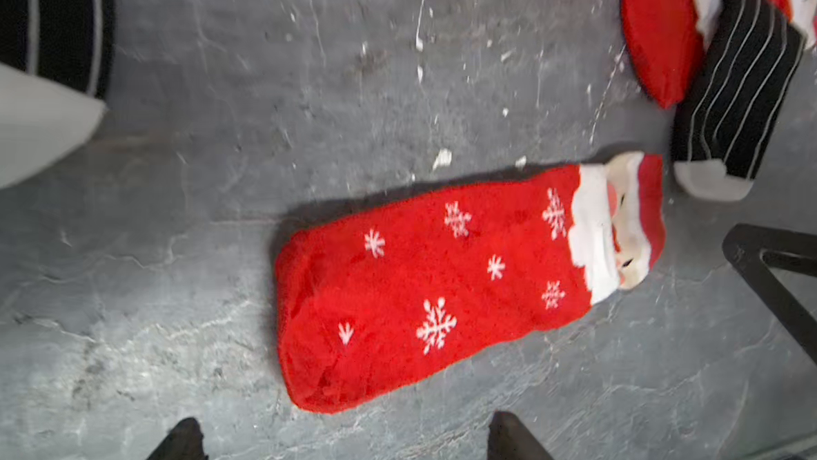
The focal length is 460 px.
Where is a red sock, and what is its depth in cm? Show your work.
Location: (460, 268)
Endpoints: (446, 189), (496, 343)
Size in the image = √((496 - 446)² + (343 - 189)²) = 162 px
Real size ≈ 8.0 cm
Distance from the camera = focal length · real size / size in the image = 460 · 8.0 / 162 = 22.7 cm
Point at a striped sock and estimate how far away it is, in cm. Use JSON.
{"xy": [727, 112], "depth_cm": 31.2}
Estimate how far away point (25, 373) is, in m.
0.149
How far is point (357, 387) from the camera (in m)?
0.197
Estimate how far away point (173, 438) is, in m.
0.085
